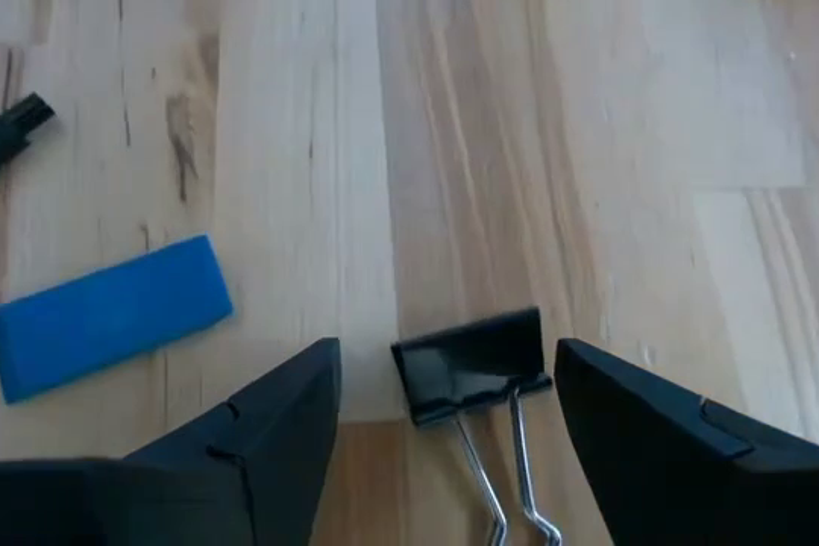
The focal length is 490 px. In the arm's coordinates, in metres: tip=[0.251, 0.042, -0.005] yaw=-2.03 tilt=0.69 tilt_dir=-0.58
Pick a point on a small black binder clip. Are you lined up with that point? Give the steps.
Small black binder clip: at (470, 369)
Where the gripper would land if lowered straight down: (454, 359)
Error right in the picture ≈ 0.004 m
Error up in the picture ≈ -0.003 m
Picture right, in the arm's axes = (cos(yaw), sin(yaw)) = (cos(-2.03), sin(-2.03)) = (-0.443, -0.896)
Picture up, in the arm's axes = (-sin(yaw), cos(yaw)) = (0.896, -0.443)
Move = error right · picture right + error up · picture up = 0.004 · (-0.443, -0.896) + (-0.003) · (0.896, -0.443) = (-0.004, -0.002) m
Goal = tip + move = (0.251, 0.042) + (-0.004, -0.002) = (0.247, 0.040) m
Length of the move = √((-0.004)² + (-0.002)²) = 0.004 m
Lined up (within 0.02 m)? 0.004 < 0.02, so yes
